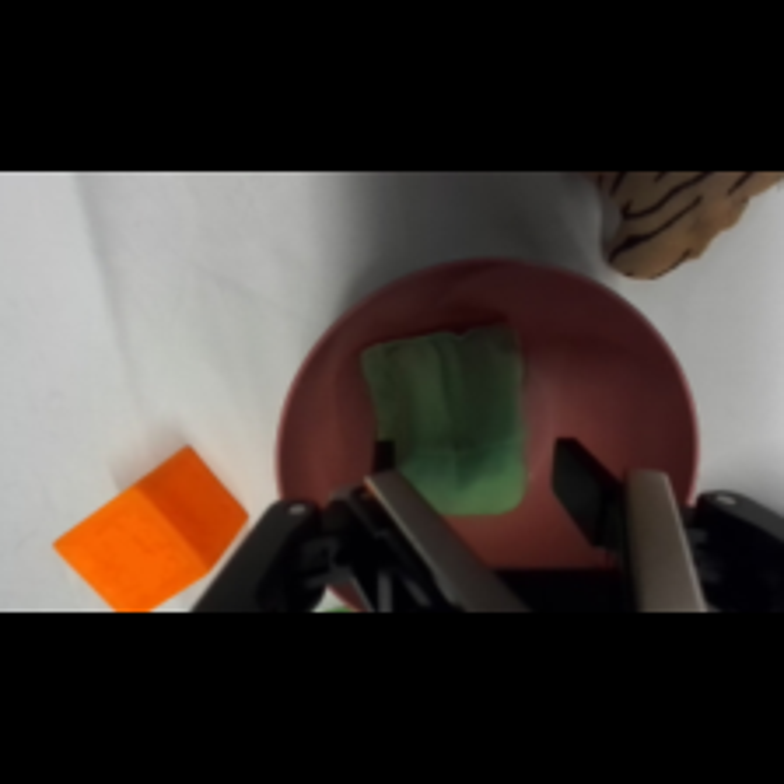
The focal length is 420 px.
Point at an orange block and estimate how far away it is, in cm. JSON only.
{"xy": [155, 533], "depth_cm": 20.2}
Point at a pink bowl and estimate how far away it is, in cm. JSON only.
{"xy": [614, 369], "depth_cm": 19.4}
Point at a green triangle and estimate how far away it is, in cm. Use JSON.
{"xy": [449, 421], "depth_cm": 19.1}
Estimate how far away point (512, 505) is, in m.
0.205
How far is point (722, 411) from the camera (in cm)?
22.7
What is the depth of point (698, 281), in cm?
21.2
